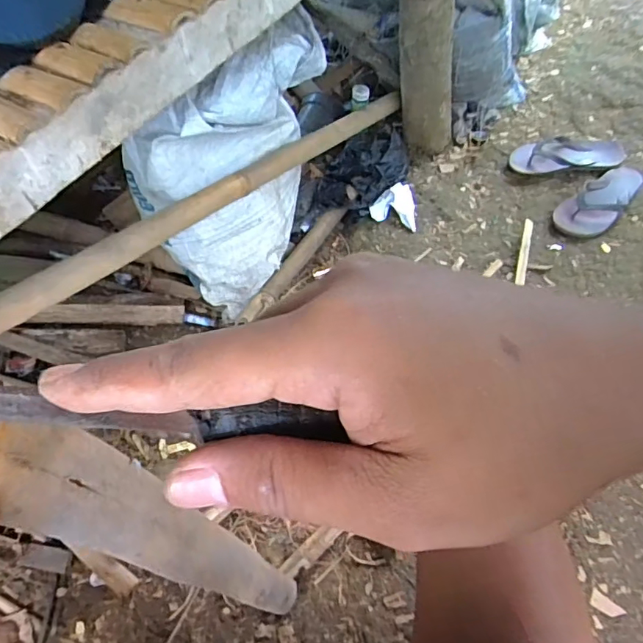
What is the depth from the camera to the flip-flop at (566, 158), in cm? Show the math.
Edge pixels: (508, 159), (624, 150)
Physical size across the view ≈ 29.1 cm
Apparent size = sqrt((624 - 508)^2 + (159 - 150)^2) = 116 px
Focal length ≈ 510 px
Depth = focal length * physical size / apparent size = 510 * 29.1 / 116 = 127.9 cm
